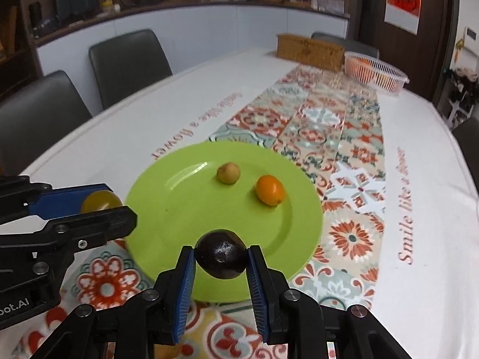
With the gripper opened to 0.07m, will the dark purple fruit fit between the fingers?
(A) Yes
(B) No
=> (A)
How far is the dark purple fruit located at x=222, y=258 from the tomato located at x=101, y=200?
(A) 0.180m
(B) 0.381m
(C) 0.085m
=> (C)
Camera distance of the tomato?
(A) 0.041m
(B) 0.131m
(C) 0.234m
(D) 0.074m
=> (B)
